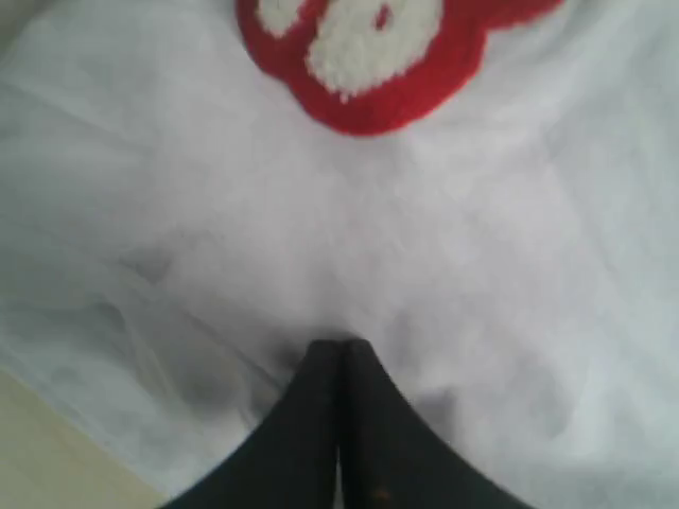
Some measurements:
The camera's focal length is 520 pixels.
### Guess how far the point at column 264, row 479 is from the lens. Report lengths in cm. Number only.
6.6

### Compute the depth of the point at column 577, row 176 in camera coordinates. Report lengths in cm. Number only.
12.7

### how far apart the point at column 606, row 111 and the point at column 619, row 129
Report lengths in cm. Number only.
0.5

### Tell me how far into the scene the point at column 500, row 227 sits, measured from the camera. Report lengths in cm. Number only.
12.7

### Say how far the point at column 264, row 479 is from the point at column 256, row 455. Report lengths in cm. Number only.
0.7

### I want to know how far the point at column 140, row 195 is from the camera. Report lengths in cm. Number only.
11.6

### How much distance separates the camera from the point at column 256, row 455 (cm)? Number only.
7.3

